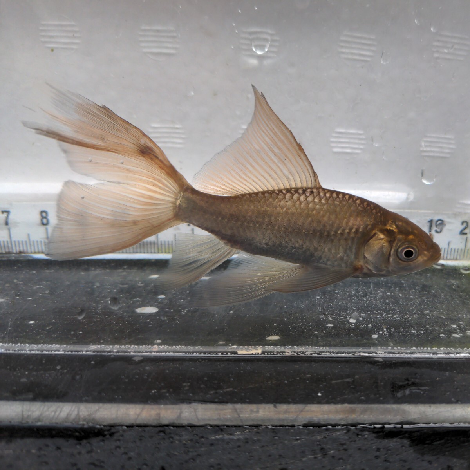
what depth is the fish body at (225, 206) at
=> 13 cm
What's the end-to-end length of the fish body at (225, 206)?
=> 11 cm
